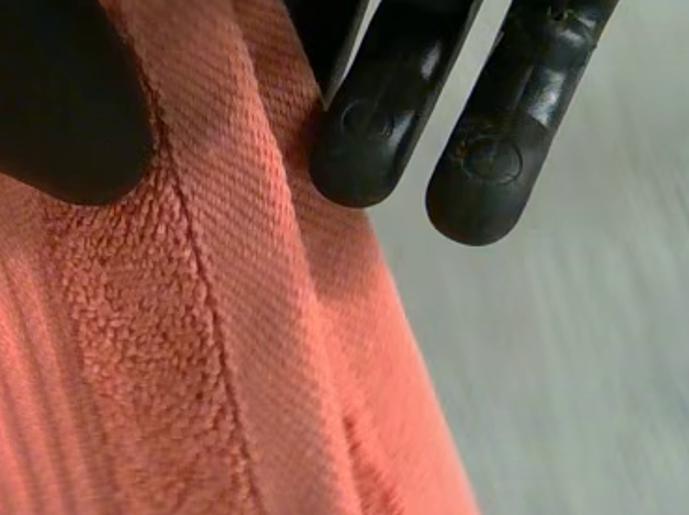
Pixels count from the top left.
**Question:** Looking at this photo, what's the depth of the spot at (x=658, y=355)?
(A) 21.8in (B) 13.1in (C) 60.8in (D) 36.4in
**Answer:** A

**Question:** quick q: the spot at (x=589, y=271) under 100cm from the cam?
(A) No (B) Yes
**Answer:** B

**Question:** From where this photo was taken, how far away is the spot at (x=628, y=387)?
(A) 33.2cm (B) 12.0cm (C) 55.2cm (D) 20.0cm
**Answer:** C

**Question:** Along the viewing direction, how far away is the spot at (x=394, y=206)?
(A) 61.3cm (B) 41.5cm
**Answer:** A

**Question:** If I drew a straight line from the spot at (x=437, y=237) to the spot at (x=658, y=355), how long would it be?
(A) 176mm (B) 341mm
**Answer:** A

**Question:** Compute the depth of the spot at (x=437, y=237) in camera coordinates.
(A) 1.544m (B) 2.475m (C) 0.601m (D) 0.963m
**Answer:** C

